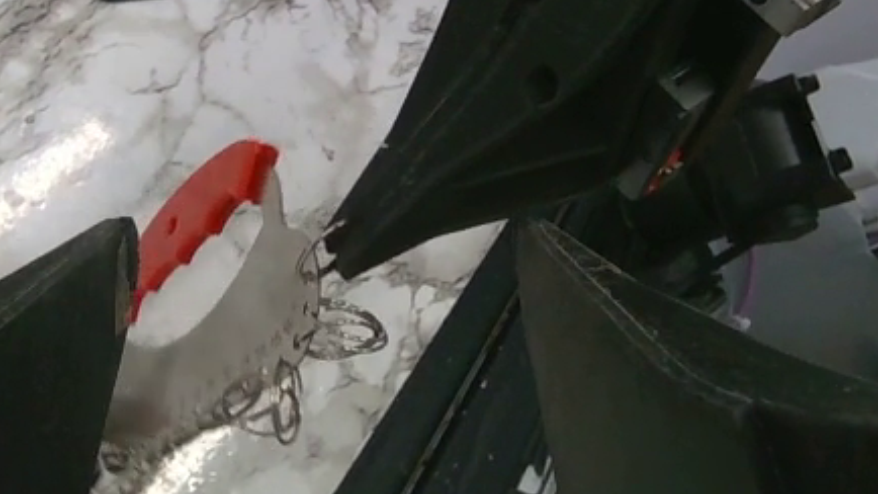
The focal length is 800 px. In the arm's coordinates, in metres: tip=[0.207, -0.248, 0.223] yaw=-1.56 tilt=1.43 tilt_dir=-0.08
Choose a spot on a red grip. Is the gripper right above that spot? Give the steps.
Red grip: at (227, 179)
Where the gripper would land: (48, 418)
Error right in the picture ≈ 0.021 m
Error up in the picture ≈ 0.063 m
Picture right, in the arm's axes = (cos(yaw), sin(yaw)) = (cos(-1.56), sin(-1.56)) = (0.011, -1.000)
Picture up, in the arm's axes = (-sin(yaw), cos(yaw)) = (1.000, 0.011)
Move = error right × picture right + error up × picture up = 0.021 × (0.011, -1.000) + 0.063 × (1.000, 0.011) = (0.063, -0.020) m
Target = tip + move = (0.207, -0.248) + (0.063, -0.020) = (0.270, -0.268) m
Length of the move = √(0.063² + (-0.020)²) = 0.066 m
Lined up (within 0.02 m)? 0.066 ≥ 0.02, so no
